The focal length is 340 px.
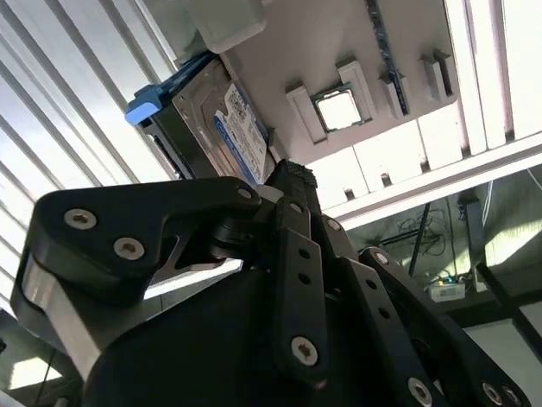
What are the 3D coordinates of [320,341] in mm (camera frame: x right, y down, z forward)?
(10, 28, 68)

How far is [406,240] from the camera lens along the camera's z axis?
143.1 cm

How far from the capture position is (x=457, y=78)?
27.2cm

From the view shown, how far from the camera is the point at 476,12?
27.1cm

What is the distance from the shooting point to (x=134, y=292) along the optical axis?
0.07 metres

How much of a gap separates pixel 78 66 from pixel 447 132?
0.34 meters

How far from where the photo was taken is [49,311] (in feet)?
0.24

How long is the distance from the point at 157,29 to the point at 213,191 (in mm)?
242

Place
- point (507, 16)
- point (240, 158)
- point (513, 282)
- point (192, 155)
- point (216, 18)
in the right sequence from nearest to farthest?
point (216, 18), point (192, 155), point (240, 158), point (507, 16), point (513, 282)

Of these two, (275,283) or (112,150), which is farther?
(112,150)

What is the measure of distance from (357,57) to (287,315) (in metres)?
0.27

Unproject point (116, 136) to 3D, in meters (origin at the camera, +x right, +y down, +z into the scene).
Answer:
(-0.153, -0.066, 0.336)

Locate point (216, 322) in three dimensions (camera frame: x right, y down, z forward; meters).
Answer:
(-0.011, 0.024, 0.070)

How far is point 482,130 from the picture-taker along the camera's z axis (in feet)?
1.06

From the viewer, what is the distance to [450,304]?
1.58m

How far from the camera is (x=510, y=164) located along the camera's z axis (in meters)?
0.34

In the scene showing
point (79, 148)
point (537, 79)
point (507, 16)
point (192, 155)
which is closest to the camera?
point (192, 155)

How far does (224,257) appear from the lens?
110mm

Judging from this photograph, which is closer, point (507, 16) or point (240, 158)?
point (240, 158)

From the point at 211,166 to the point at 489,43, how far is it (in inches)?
10.41

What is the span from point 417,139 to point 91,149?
1.064 ft

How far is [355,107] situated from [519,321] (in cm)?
129.9

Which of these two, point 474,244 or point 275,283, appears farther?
point 474,244
